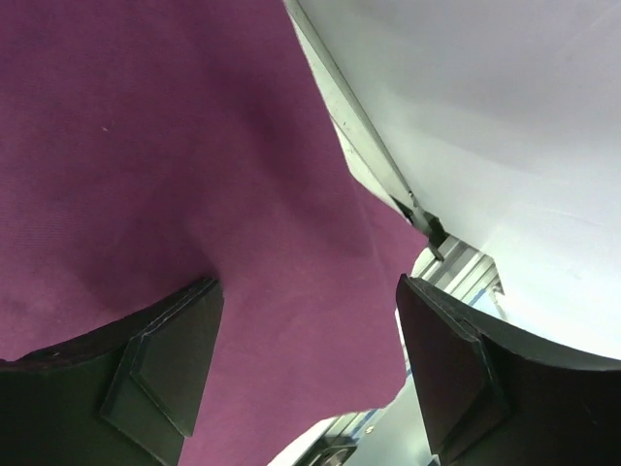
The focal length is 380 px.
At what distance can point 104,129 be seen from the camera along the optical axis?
100mm

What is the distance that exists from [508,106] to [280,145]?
0.075 meters

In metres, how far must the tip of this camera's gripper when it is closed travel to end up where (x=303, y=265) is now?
0.023

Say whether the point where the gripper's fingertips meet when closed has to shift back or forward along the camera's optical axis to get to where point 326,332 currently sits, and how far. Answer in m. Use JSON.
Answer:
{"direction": "forward", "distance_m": 0.060}

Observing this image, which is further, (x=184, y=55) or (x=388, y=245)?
(x=388, y=245)

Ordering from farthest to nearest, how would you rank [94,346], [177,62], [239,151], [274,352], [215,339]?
[274,352]
[215,339]
[239,151]
[177,62]
[94,346]

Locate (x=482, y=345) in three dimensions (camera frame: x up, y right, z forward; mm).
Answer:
(-24, 37, 80)

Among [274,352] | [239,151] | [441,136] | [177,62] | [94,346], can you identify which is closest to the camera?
[94,346]

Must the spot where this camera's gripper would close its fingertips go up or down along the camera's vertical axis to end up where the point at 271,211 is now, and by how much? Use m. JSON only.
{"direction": "up", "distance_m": 0.027}

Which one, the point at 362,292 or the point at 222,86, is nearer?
the point at 222,86

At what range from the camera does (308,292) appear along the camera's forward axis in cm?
18.4

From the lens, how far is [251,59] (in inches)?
4.45

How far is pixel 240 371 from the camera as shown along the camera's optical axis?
0.621 ft

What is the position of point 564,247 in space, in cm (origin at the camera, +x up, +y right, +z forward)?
(-0.7, 12.2, 18.1)

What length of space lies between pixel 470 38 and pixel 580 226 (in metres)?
0.095

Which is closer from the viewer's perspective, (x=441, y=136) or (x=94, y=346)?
(x=94, y=346)

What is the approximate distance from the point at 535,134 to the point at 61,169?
0.141 meters

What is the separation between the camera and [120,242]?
0.381 feet

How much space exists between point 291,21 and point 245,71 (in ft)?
0.067

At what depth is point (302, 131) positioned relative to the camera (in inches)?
5.28

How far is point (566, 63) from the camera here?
92 millimetres

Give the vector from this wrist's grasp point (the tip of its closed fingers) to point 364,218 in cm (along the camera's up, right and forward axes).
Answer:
(2.4, 2.8, 2.1)

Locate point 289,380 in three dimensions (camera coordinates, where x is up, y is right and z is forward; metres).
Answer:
(-0.086, -0.011, 0.220)

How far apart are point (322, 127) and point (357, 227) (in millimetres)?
51

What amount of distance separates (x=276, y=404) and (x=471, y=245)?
18.8 cm

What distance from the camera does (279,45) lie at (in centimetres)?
11.5

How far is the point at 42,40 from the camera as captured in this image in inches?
3.30
